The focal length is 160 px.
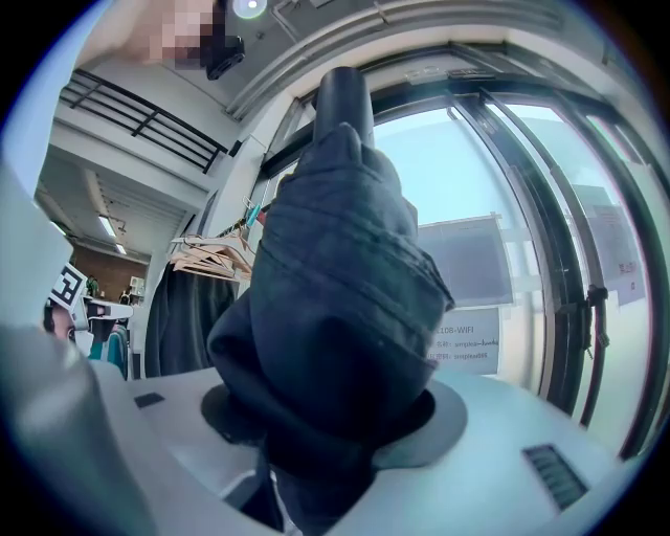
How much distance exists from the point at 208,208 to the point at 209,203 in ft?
0.274

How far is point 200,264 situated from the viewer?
46.8 centimetres

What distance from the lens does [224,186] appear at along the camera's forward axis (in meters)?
1.034

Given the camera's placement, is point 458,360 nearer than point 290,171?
Yes

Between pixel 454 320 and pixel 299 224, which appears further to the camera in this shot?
pixel 454 320

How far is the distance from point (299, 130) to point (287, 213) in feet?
5.539

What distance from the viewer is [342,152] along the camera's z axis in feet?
0.241

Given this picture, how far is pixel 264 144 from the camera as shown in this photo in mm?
1359

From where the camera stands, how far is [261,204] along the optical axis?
1.317 meters

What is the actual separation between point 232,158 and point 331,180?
1890mm

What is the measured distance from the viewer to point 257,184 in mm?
1276

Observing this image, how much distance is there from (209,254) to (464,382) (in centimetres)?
96.5

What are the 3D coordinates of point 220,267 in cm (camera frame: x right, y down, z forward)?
(-45.0, -1.6, 54.2)

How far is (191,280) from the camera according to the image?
56.8 centimetres

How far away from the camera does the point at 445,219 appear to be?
0.495m

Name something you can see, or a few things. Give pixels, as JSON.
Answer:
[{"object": "umbrella", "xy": [336, 305]}]

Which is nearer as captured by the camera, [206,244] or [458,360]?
[458,360]

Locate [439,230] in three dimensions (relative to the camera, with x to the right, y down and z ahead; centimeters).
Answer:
(37.3, -14.6, 49.9)
